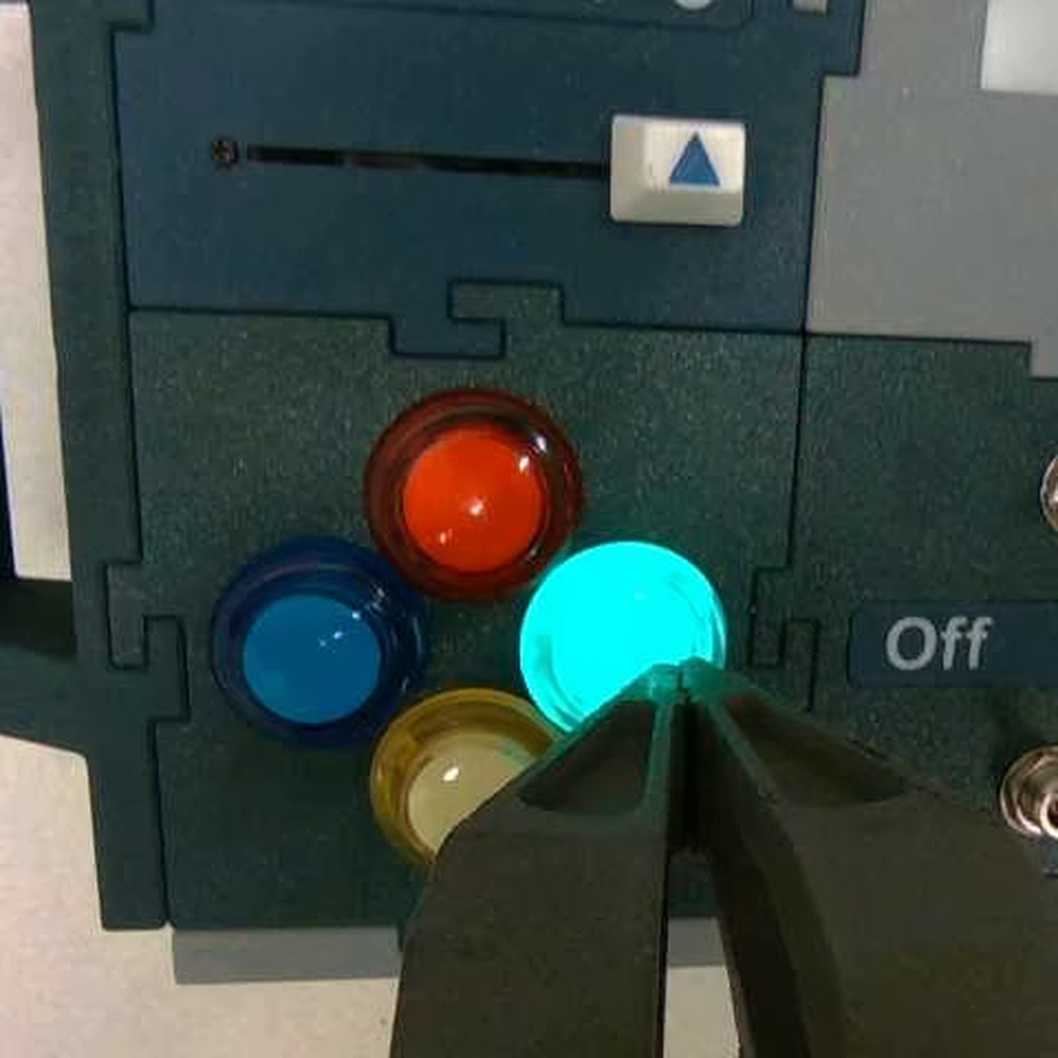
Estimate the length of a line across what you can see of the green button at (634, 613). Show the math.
Physical span ≈ 3.2 cm
Opposite edges: (521, 663), (709, 581)
Apparent span = √((709 − 521)² + (663 − 581)²) = 205 px
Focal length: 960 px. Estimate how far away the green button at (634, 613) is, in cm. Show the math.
Depth = focal length × physical span ÷ apparent span = 960 × 3.2 ÷ 205 = 15.0 cm
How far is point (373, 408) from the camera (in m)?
0.14
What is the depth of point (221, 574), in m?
0.14
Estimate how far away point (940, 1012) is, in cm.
6.9
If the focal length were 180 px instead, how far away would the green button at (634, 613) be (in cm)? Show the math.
Depth = focal length × physical span ÷ apparent span = 180 × 3.2 ÷ 205 = 2.8 cm
